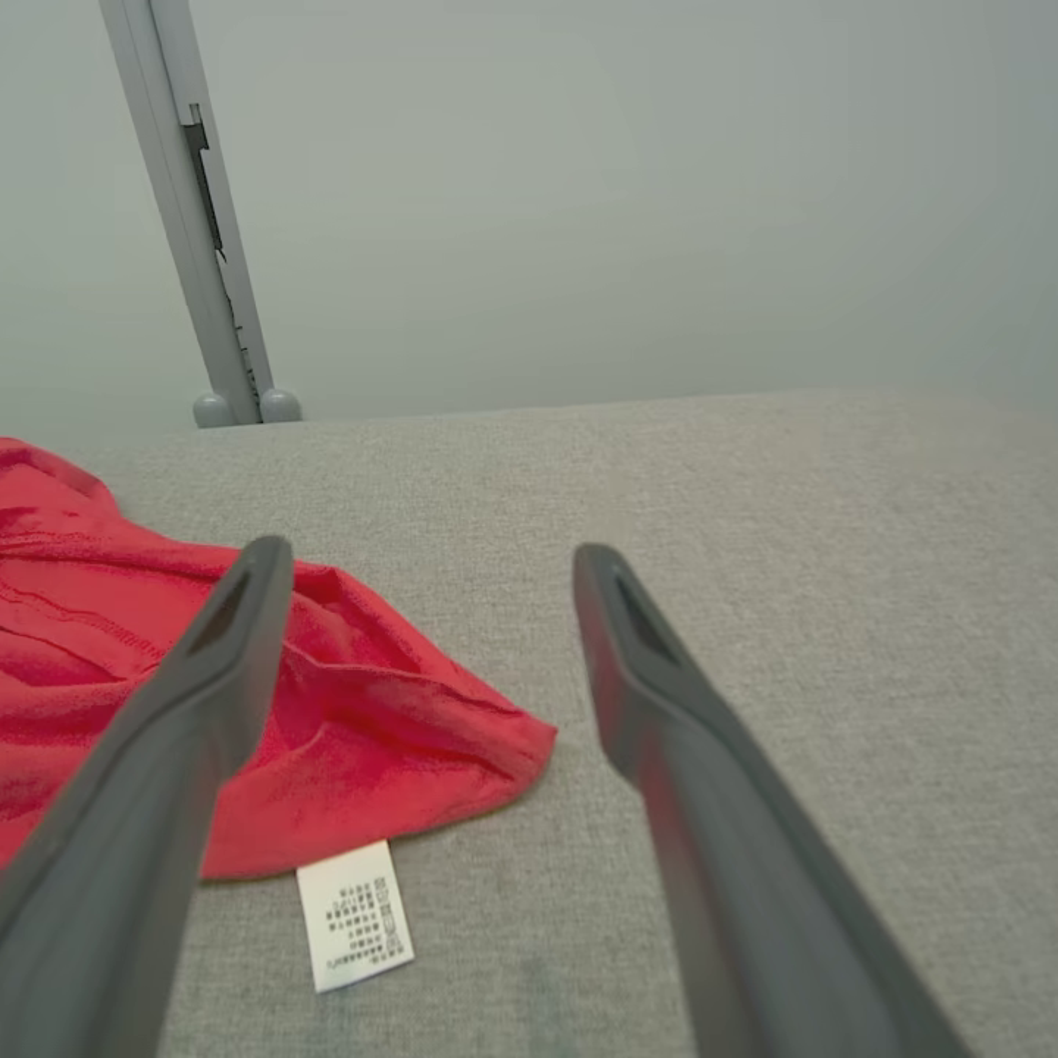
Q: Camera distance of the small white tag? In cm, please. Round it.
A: 19
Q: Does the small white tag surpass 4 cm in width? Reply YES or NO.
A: NO
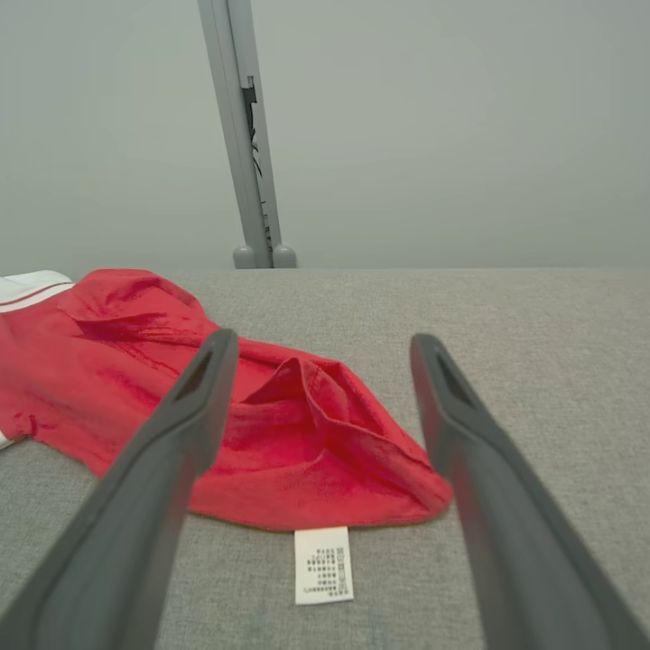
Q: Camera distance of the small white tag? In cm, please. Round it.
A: 20
